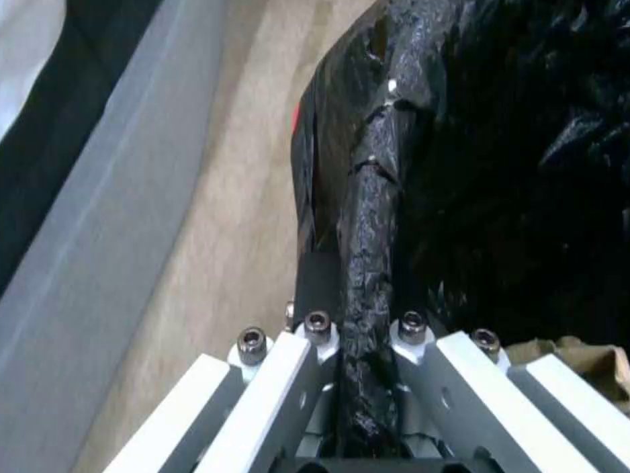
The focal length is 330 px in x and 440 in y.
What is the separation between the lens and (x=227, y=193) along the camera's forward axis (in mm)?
588

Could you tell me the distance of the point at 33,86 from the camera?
1.030 ft

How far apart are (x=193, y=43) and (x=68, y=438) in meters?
0.487

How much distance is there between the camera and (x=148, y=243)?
1.604ft

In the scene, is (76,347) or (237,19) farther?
(237,19)

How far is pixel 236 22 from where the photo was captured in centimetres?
78.9

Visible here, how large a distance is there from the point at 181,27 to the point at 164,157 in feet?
0.551

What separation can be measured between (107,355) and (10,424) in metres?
0.119

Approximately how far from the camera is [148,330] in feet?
1.629

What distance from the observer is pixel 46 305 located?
343 mm

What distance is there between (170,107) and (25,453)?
0.371 m

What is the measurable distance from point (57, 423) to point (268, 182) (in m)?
0.385

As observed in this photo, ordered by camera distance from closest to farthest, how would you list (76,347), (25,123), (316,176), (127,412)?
(316,176) < (25,123) < (76,347) < (127,412)

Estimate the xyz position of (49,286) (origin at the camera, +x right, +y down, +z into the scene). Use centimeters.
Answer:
(-28.0, 4.0, 34.4)

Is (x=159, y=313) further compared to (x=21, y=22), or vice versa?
(x=159, y=313)

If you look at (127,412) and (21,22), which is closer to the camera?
(21,22)

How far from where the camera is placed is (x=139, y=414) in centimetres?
45.0

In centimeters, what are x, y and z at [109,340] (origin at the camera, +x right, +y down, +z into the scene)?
(-27.8, 10.6, 44.3)

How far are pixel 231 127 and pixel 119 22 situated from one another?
0.831 ft

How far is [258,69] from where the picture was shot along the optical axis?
28.10 inches

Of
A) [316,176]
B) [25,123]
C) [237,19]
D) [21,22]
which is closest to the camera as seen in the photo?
[316,176]

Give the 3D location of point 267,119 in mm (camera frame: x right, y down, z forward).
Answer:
(-94, -174, 651)

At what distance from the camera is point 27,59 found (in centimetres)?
28.4
